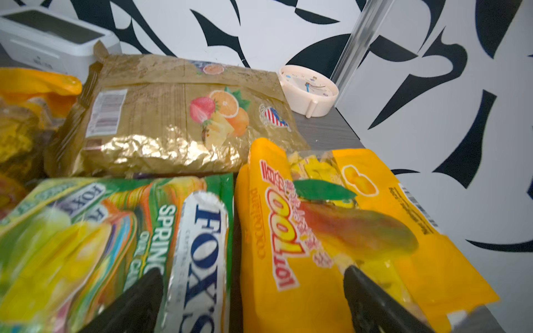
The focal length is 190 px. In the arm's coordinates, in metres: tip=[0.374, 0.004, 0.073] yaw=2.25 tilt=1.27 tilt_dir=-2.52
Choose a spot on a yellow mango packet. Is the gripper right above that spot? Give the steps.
Yellow mango packet: at (304, 238)
Spot straight below the gripper: (249, 282)
Offset right in the image ≈ 0.039 m
Offset up in the image ≈ 0.028 m
Image right, in the arm's axes = (cos(yaw), sin(yaw)) = (cos(2.25), sin(2.25)) = (-0.628, 0.778)
Image up, in the arm's axes = (-sin(yaw), cos(yaw)) = (-0.778, -0.628)
Move = offset right · image right + offset up · image up = 0.039 · (-0.628, 0.778) + 0.028 · (-0.778, -0.628) = (-0.046, 0.013) m
Goal = tip + move = (0.374, 0.004) + (-0.046, 0.013) = (0.328, 0.017) m
Distance to move = √((-0.046)² + 0.013²) = 0.048 m
Lined up (within 0.02 m)? 0.048 ≥ 0.02, so no
